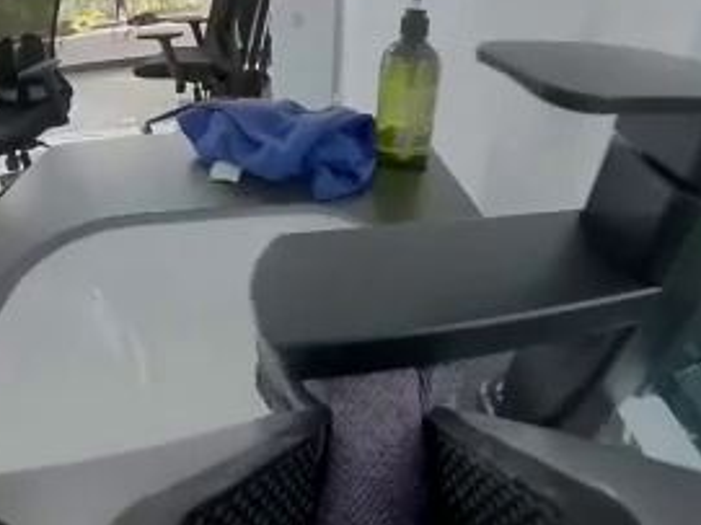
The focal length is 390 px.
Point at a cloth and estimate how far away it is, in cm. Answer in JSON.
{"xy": [278, 140], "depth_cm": 35.1}
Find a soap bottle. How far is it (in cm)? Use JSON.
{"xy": [409, 73], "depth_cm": 34.7}
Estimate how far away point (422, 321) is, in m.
0.091
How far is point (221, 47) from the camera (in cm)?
198.0
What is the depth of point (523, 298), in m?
0.095
